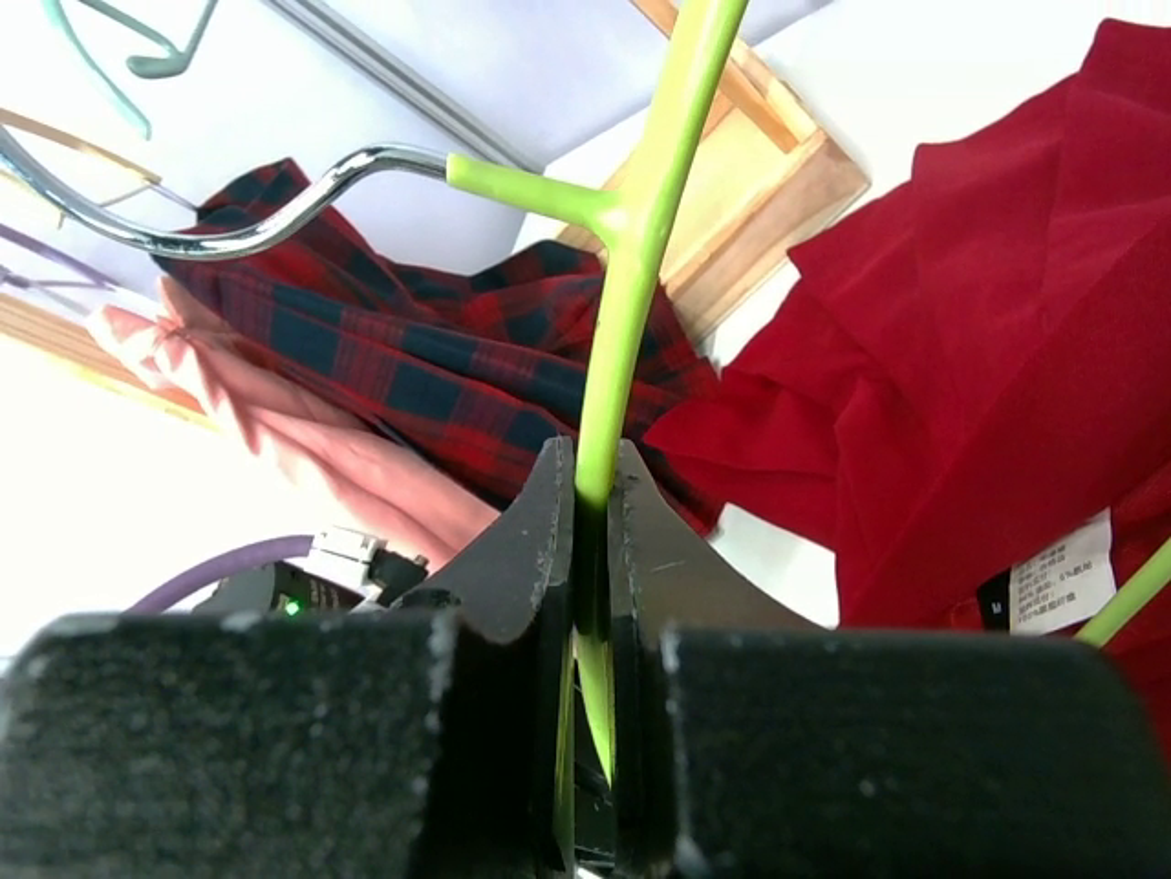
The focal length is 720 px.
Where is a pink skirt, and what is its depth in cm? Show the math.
Position in the image: (311, 467)
Edge pixels: (262, 460), (309, 392)
Apparent span = √((309 − 262)² + (460 − 392)²) = 83 px
Actual span ≈ 5.2 cm
Depth = focal length × actual span ÷ apparent span = 720 × 5.2 ÷ 83 = 45.1 cm
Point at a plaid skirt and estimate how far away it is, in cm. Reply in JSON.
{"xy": [421, 347], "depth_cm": 41.9}
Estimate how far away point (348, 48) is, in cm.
75.9
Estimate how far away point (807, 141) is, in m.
0.470
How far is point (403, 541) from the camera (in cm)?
47.7
